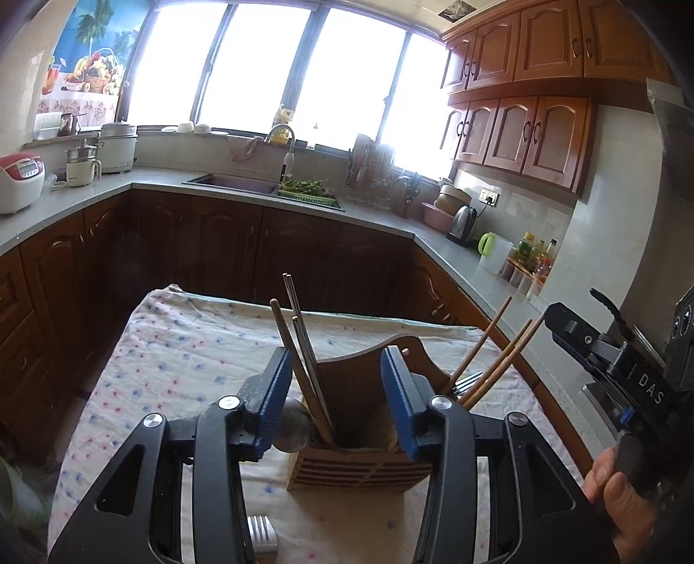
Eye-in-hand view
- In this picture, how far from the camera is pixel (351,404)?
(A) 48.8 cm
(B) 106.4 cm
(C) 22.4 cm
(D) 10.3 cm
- (C)
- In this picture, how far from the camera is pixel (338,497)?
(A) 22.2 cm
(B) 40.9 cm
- (A)
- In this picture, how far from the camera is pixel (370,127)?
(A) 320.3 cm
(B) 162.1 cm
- (B)
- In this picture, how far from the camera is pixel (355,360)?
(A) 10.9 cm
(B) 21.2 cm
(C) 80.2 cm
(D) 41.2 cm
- (B)
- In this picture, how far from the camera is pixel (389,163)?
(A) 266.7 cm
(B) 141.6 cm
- (B)
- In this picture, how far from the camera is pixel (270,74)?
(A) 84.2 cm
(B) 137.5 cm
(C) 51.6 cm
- (B)
